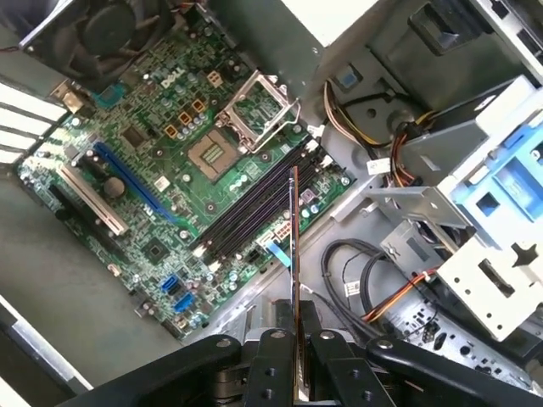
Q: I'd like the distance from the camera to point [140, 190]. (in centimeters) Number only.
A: 32.9
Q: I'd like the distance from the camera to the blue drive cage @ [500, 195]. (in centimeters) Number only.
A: 19.1
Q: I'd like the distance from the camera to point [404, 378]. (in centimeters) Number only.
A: 10.0
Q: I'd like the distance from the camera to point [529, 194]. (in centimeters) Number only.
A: 19.9
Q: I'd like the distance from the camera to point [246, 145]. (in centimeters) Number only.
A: 33.4
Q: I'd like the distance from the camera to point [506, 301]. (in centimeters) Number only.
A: 20.3
